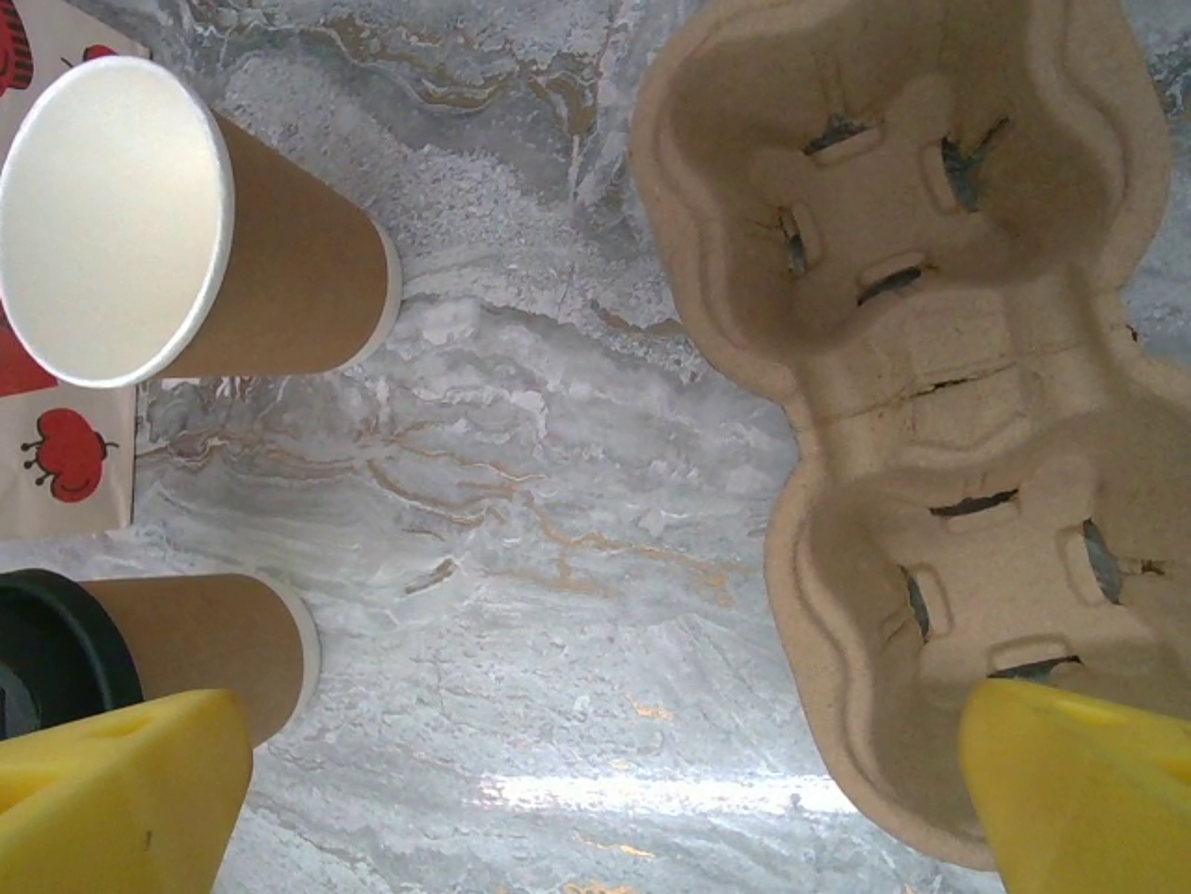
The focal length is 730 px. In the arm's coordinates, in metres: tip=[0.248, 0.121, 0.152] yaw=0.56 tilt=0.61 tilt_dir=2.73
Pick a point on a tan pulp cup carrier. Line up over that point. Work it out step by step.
Tan pulp cup carrier: at (907, 194)
Spot straight below the gripper: (769, 582)
Error right in the image ≈ 0.043 m
Error up in the image ≈ 0.109 m
Image right, in the arm's axes = (cos(yaw), sin(yaw)) = (cos(0.56), sin(0.56)) = (0.847, 0.531)
Image up, in the arm's axes = (-sin(yaw), cos(yaw)) = (-0.531, 0.847)
Move = error right * image right + error up * image up = 0.043 * (0.847, 0.531) + 0.109 * (-0.531, 0.847) = (-0.021, 0.115) m
New position = tip + move = (0.248, 0.121) + (-0.021, 0.115) = (0.227, 0.236) m
Length of the move = sqrt((-0.021)^2 + 0.115^2) = 0.117 m
Lined up before the move (within 0.02 m)? 0.117 >= 0.02, so no
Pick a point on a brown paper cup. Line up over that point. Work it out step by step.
Brown paper cup: at (172, 250)
Spot straight below the gripper: (769, 582)
Error right in the image ≈ -0.189 m
Error up in the image ≈ 0.114 m
Image right, in the arm's axes = (cos(yaw), sin(yaw)) = (cos(0.56), sin(0.56)) = (0.847, 0.531)
Image up, in the arm's axes = (-sin(yaw), cos(yaw)) = (-0.531, 0.847)
Move = error right * image right + error up * image up = -0.189 * (0.847, 0.531) + 0.114 * (-0.531, 0.847) = (-0.221, -0.004) m
New position = tip + move = (0.248, 0.121) + (-0.221, -0.004) = (0.027, 0.117) m
Length of the move = sqrt((-0.221)^2 + (-0.004)^2) = 0.221 m
Lined up before the move (within 0.02 m)? 0.221 >= 0.02, so no
